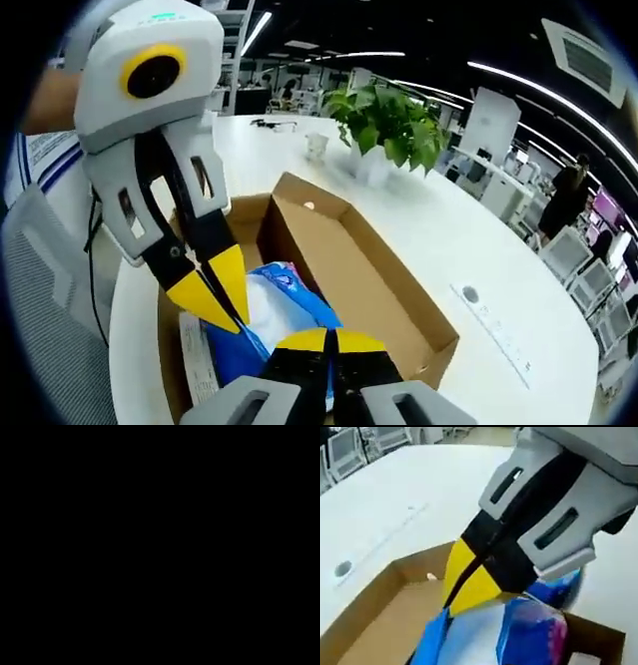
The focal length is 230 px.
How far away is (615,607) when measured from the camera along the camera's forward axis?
10.15 inches

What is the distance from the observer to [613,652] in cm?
15.0

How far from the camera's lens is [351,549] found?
0.436 metres

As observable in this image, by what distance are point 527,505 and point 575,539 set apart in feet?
0.124

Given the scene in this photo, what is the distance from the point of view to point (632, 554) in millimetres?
324

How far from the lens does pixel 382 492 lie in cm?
63.3

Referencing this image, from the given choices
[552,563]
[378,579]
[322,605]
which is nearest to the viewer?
[552,563]

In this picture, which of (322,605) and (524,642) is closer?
(524,642)

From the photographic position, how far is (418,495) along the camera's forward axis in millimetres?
568

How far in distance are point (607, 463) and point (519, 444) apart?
61 millimetres

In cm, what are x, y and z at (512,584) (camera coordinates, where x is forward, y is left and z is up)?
(11.3, -1.7, -2.0)

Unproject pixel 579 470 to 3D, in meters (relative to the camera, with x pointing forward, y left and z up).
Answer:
(0.112, -0.054, 0.043)

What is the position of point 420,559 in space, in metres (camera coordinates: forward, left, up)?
(0.269, 0.071, -0.015)

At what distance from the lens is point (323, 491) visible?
1.695 m

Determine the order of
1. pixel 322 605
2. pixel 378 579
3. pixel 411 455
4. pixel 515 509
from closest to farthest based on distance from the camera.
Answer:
pixel 515 509 → pixel 378 579 → pixel 322 605 → pixel 411 455

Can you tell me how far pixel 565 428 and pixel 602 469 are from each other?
25 millimetres

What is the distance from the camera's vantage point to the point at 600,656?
0.547ft

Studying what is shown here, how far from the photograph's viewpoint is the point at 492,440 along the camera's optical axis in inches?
141.37

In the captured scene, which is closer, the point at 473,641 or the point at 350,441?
the point at 473,641

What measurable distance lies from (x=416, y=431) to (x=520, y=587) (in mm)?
3719

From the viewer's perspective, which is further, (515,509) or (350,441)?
(350,441)

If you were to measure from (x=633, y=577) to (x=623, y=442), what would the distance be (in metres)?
0.306

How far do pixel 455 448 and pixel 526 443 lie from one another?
2.754 ft
